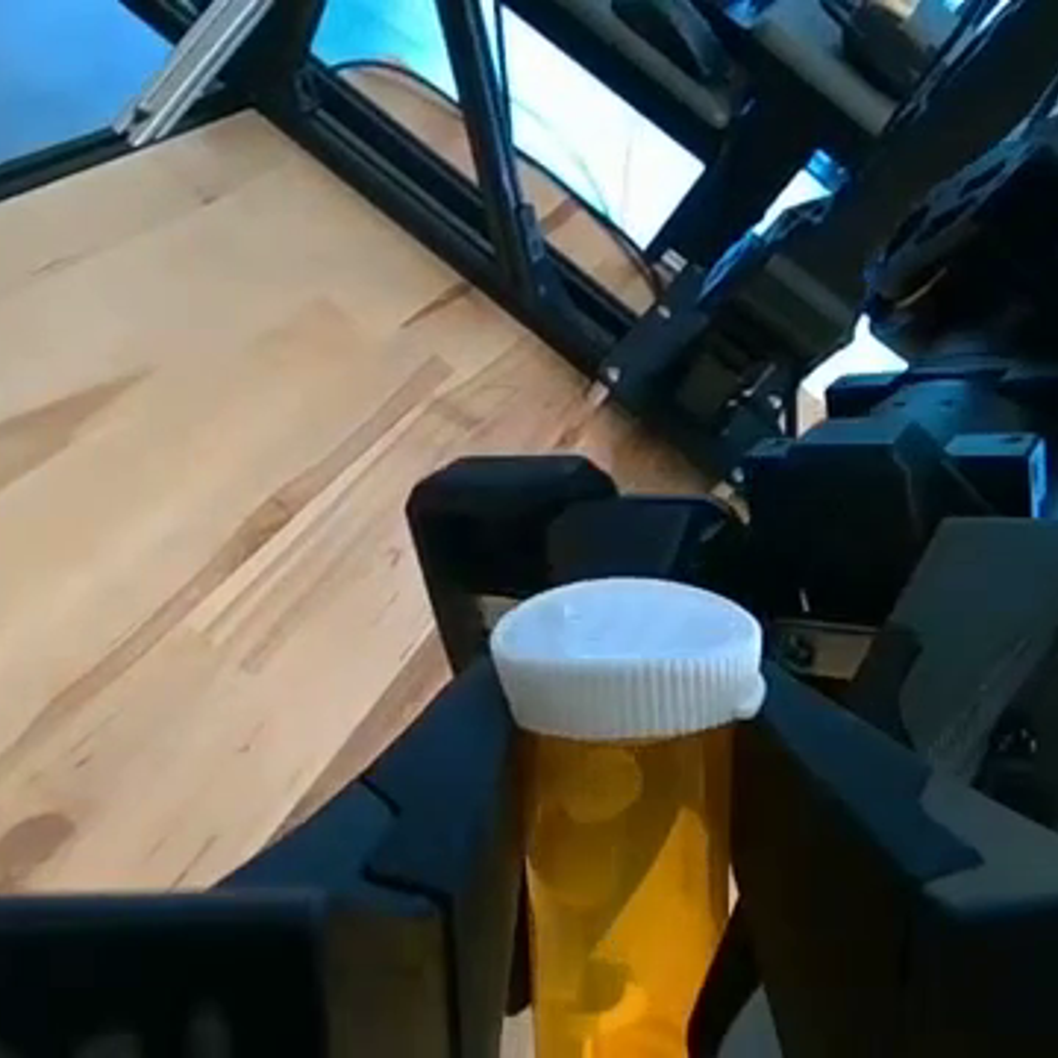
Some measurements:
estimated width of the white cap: 0.025 m
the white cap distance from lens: 0.085 m
